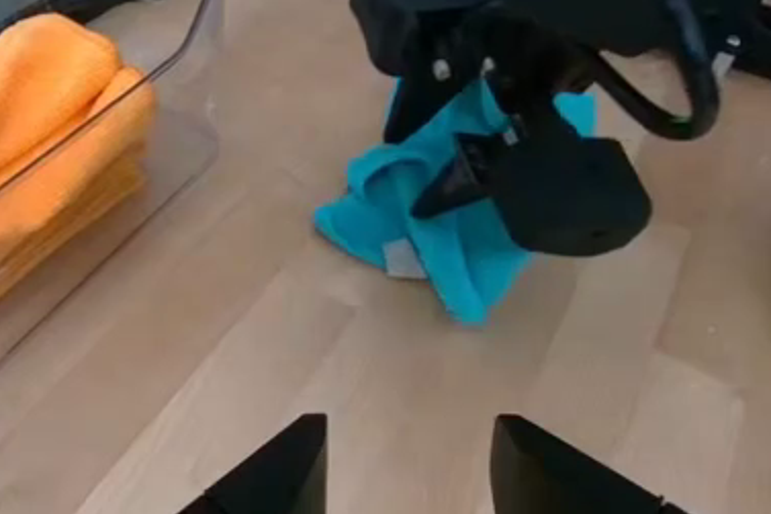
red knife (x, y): Not in frame.
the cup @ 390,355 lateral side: Can't see any cup.
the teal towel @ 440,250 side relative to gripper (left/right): Right.
